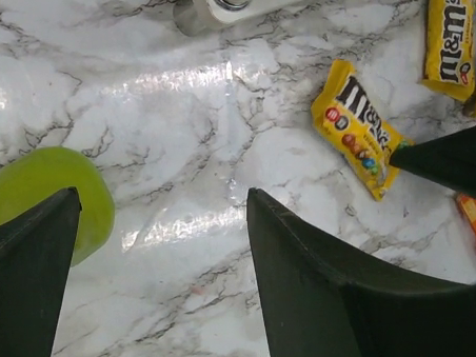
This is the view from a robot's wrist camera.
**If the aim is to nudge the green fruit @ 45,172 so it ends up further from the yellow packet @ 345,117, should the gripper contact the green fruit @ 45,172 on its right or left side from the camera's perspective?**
right

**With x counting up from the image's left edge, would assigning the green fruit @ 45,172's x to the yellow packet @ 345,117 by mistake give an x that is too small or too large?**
too small

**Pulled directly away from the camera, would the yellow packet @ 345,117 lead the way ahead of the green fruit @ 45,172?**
yes

